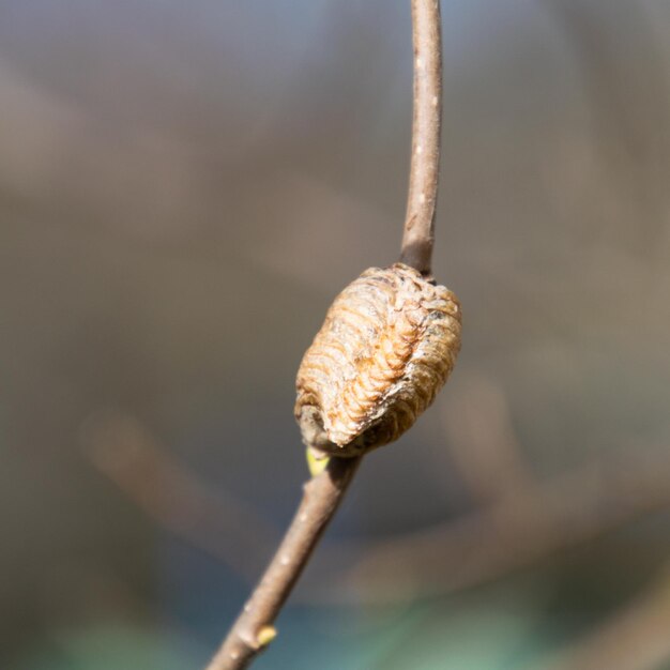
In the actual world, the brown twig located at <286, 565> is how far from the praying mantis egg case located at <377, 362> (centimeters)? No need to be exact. approx. 3 centimeters
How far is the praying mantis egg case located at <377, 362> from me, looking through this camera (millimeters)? approx. 148 millimeters
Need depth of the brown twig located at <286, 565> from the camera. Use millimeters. approx. 164 millimeters
